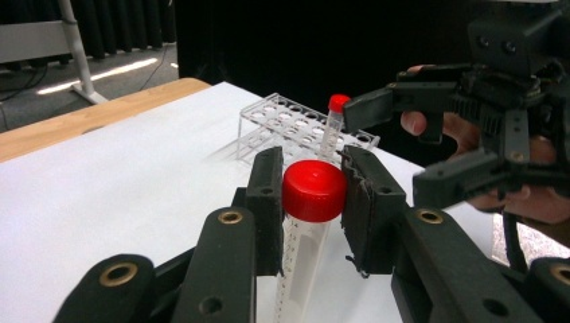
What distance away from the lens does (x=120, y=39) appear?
2.094m

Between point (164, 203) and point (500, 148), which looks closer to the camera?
point (500, 148)

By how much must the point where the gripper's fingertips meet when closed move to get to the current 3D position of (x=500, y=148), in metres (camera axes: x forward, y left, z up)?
(0.036, -0.102, 0.014)

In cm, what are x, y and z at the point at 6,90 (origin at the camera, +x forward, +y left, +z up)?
(153.1, 147.2, 37.5)

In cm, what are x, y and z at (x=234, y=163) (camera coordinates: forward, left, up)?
(38.6, 6.7, -0.2)

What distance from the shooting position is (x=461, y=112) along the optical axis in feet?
0.660

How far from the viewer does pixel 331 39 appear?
981mm

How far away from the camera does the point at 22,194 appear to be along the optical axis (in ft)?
0.966

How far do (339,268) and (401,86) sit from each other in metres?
0.175

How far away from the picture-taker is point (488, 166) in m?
0.140

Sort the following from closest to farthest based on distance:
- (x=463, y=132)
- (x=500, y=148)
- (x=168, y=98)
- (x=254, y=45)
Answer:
(x=500, y=148)
(x=463, y=132)
(x=168, y=98)
(x=254, y=45)

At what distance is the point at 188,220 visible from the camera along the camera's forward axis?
302mm

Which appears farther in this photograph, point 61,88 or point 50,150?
point 61,88

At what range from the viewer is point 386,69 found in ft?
2.949

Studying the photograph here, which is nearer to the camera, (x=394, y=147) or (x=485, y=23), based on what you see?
(x=485, y=23)

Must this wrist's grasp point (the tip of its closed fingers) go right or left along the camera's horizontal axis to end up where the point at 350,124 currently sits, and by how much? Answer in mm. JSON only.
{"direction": "right", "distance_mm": 42}

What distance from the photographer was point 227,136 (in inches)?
17.04

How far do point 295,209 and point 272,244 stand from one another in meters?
0.017

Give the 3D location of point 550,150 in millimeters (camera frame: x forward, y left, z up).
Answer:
(155, -142, 6)

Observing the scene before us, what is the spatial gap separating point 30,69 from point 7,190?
2.001 metres

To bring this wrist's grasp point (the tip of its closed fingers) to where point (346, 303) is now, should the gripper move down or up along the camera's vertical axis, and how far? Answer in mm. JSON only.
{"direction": "down", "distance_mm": 117}

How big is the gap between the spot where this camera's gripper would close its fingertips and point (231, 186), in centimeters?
25.0

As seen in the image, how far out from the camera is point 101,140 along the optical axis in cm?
38.2

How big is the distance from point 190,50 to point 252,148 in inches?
47.82

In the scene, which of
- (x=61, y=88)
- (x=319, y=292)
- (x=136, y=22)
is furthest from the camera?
(x=136, y=22)

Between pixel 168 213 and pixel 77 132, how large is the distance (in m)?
0.233

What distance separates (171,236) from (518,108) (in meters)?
0.290
